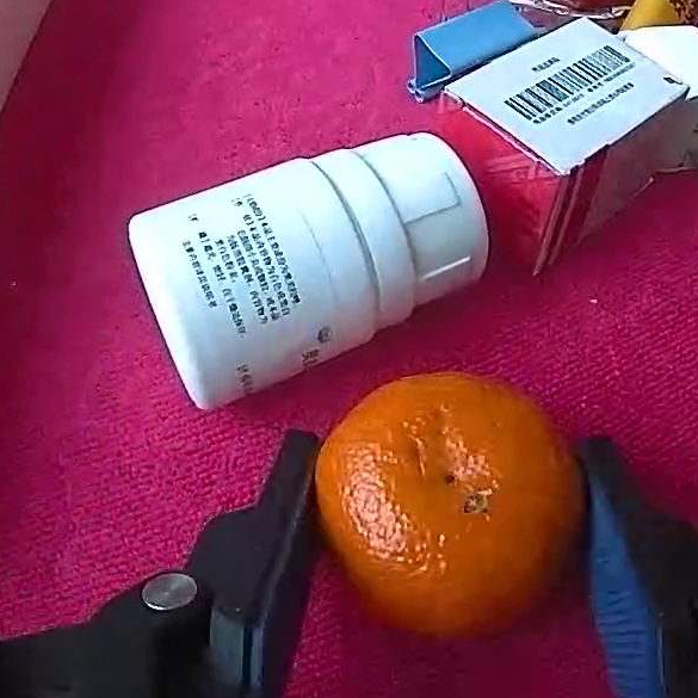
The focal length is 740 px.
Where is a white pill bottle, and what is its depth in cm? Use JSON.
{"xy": [265, 273], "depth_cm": 11.2}
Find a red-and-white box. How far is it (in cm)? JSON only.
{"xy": [557, 128], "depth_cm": 14.0}
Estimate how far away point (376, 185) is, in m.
0.12
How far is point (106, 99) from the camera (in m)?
0.18
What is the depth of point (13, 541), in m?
0.11
